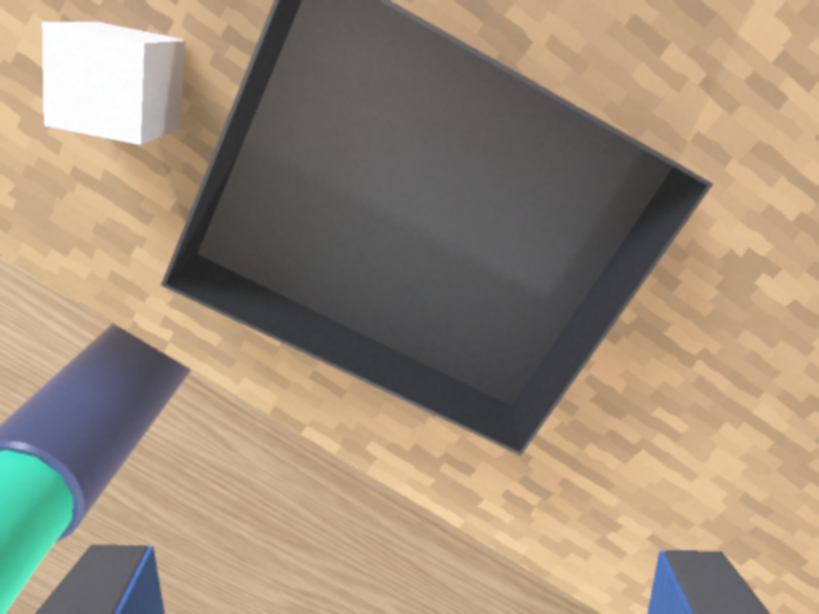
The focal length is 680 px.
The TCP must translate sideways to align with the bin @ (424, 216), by 0.9 centimetres to the right.
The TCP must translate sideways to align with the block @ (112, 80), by 14.4 centimetres to the left.
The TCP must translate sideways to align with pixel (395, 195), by 0.8 centimetres to the left.
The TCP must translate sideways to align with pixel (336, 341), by 4.4 centimetres to the left.
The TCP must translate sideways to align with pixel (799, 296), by 23.8 centimetres to the right.
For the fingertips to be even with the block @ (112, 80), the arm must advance 26.0 centimetres.
